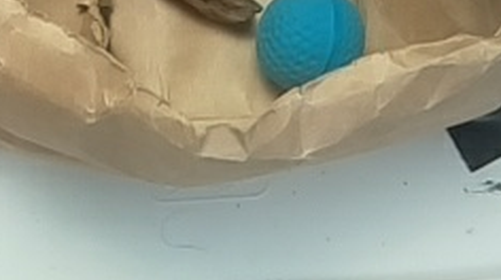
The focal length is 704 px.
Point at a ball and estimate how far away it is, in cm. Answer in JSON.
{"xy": [311, 30], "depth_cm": 24.7}
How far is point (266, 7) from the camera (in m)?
0.29
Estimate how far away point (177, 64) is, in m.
0.28
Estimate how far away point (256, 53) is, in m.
0.28
